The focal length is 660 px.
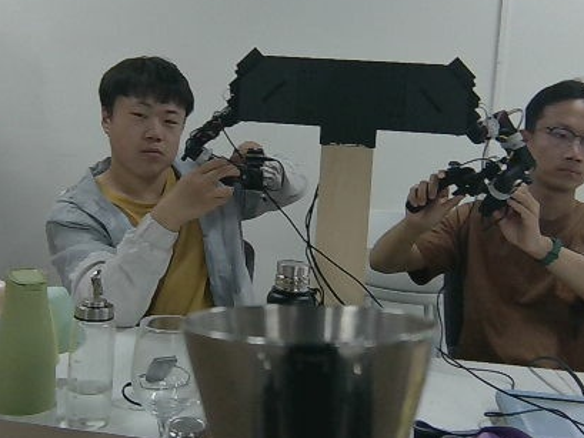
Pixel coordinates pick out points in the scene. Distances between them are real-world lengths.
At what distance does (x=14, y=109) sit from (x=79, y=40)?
36.8cm

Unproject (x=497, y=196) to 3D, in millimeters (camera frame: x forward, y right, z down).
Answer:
(1265, 382, -43)

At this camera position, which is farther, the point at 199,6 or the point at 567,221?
the point at 199,6

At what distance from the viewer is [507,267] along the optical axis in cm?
164.3

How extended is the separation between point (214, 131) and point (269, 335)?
1155 mm

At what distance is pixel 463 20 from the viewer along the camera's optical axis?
2417 millimetres

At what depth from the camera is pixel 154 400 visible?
701mm

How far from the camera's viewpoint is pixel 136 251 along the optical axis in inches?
49.74

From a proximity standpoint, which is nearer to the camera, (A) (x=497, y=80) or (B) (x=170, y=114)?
(B) (x=170, y=114)

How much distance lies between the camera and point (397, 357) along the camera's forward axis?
0.453ft

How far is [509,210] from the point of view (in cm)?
138.1

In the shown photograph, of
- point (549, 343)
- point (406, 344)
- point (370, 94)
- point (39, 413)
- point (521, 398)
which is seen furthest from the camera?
point (549, 343)

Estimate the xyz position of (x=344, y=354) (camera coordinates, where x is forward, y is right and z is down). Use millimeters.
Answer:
(134, 10, 27)

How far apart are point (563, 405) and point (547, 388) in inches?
6.46

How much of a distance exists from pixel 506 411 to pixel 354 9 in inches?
70.01

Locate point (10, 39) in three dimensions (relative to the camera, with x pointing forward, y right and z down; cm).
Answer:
(248.3, -108.1, -69.3)

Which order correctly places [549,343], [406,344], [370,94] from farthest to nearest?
[549,343] → [370,94] → [406,344]

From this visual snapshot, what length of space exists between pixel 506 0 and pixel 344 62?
4.854 feet

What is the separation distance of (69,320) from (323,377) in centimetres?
82.9

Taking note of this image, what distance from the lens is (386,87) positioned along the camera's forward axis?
1.164 metres

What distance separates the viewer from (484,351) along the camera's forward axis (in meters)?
1.659

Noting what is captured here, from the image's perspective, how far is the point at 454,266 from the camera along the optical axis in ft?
5.805

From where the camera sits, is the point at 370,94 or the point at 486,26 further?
the point at 486,26
